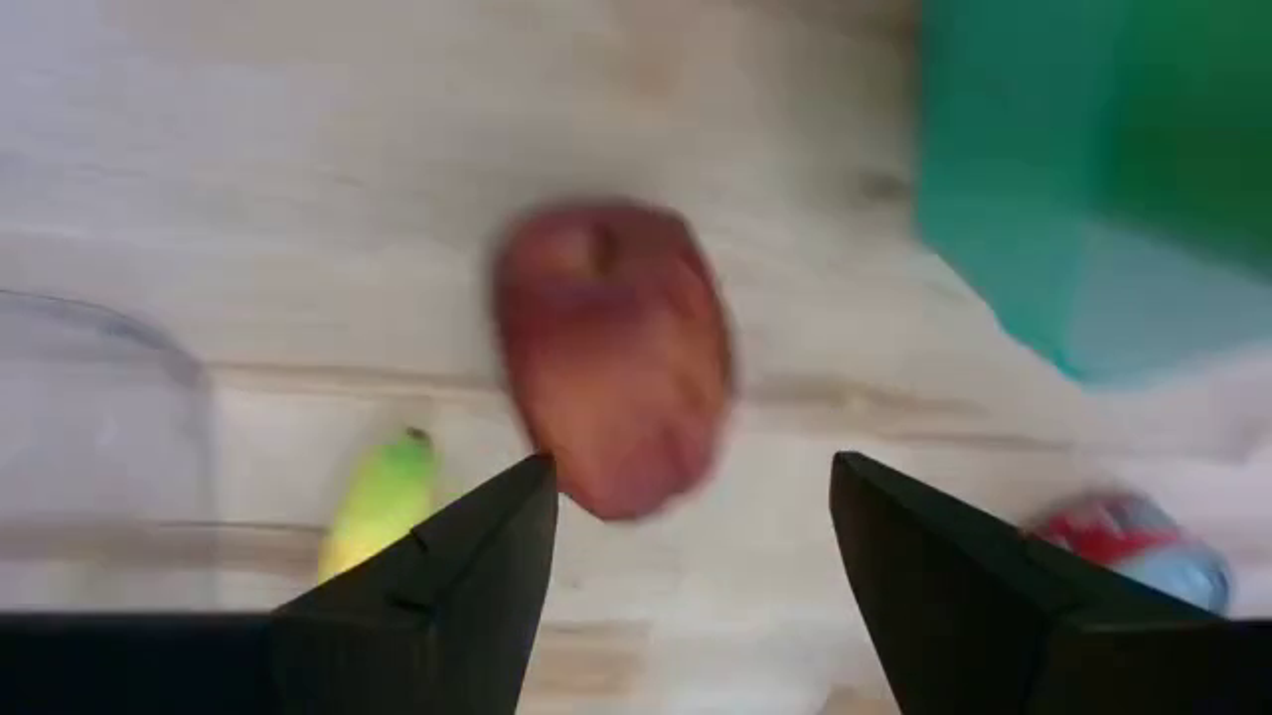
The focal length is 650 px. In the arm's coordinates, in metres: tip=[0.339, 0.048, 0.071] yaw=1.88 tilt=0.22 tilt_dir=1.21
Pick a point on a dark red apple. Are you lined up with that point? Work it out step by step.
Dark red apple: pixel (611, 320)
Spot straight below the gripper: (654, 363)
Gap right in the image ~ -0.009 m
Gap up in the image ~ 0.009 m
Image right, in the arm's axes = (cos(yaw), sin(yaw)) = (cos(1.88), sin(1.88)) = (-0.304, 0.953)
Image up, in the arm's axes = (-sin(yaw), cos(yaw)) = (-0.953, -0.304)
Move = gap right * image right + gap up * image up = -0.009 * (-0.304, 0.953) + 0.009 * (-0.953, -0.304) = (-0.006, -0.011) m
Target = tip + move = (0.339, 0.048) + (-0.006, -0.011) = (0.333, 0.037) m
Distance to move = sqrt((-0.006)**2 + (-0.011)**2) = 0.013 m
Lined up (within 0.02 m)? 0.013 < 0.02, so yes
